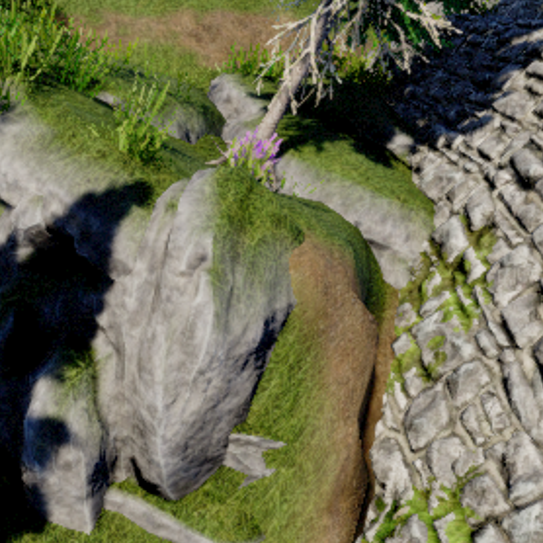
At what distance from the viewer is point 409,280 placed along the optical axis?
29.0ft

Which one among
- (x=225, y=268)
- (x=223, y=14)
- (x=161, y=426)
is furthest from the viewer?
(x=223, y=14)

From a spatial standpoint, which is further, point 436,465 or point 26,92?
point 26,92

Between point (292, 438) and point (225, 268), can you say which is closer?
point (225, 268)

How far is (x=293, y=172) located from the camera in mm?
9843

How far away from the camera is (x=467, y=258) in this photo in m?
7.93

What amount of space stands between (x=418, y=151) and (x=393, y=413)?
5.74 metres

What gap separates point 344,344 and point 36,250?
342 cm

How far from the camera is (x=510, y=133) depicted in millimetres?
9129

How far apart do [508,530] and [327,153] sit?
640 centimetres

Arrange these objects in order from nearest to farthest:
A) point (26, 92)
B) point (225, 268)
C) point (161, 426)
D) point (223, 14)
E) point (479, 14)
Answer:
1. point (161, 426)
2. point (225, 268)
3. point (26, 92)
4. point (479, 14)
5. point (223, 14)

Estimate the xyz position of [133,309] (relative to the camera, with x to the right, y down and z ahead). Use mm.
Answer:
(-1311, 368, 5833)

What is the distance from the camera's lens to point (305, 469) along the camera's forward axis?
6.31m

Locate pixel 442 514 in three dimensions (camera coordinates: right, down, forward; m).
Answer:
(1.65, 2.38, 6.10)

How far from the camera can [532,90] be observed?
9.23 m

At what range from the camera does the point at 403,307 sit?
8420 millimetres

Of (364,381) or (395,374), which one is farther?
(395,374)

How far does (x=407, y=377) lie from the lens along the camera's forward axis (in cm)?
748

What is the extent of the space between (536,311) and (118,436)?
4389 mm

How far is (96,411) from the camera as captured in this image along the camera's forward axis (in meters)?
5.69

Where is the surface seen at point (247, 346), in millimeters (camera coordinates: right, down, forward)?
(-241, 715, 5840)

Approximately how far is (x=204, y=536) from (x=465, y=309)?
391cm

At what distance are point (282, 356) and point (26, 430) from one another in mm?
2502
